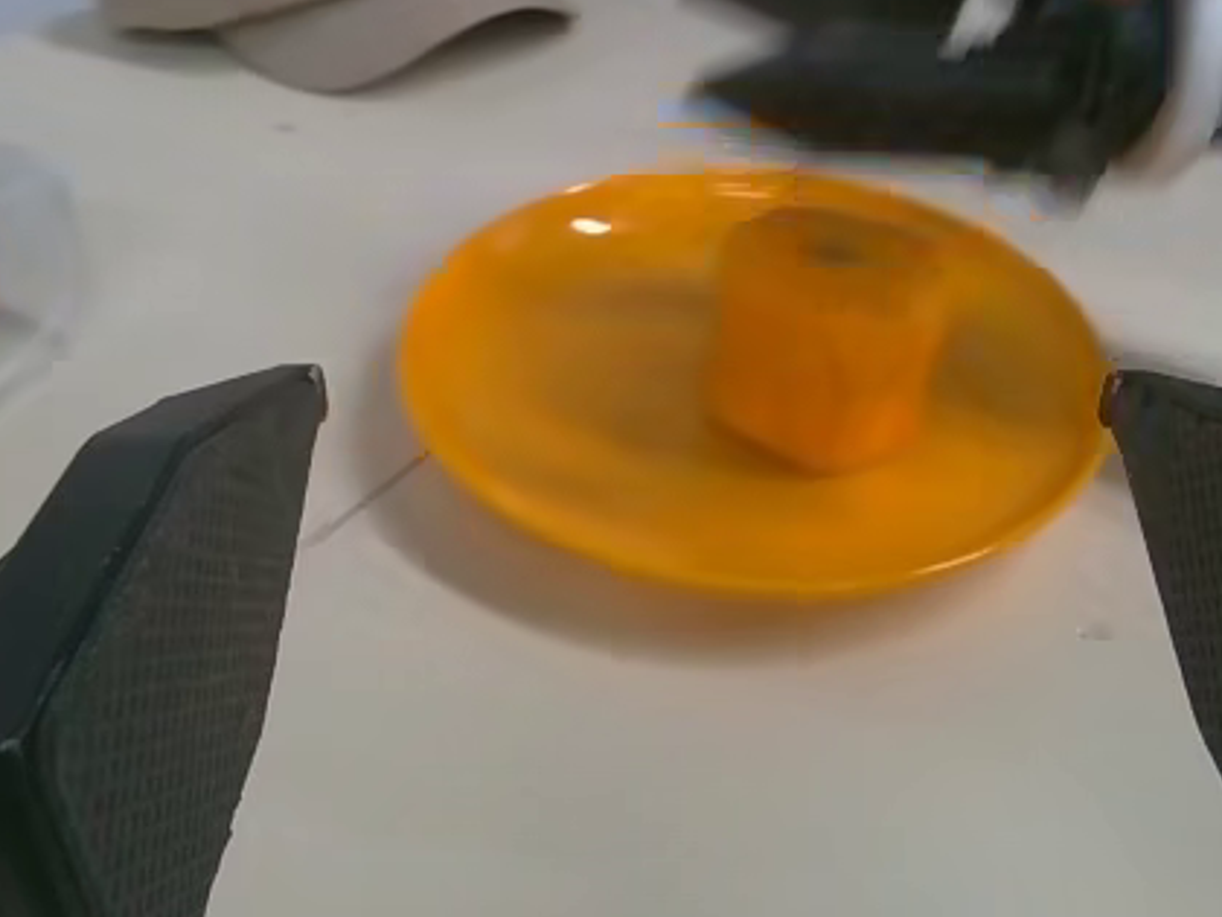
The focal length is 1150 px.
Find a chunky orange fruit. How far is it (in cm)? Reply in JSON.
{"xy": [830, 336], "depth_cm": 27.3}
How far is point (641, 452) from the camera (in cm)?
30.0
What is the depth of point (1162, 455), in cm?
9.5
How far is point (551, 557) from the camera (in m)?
0.28
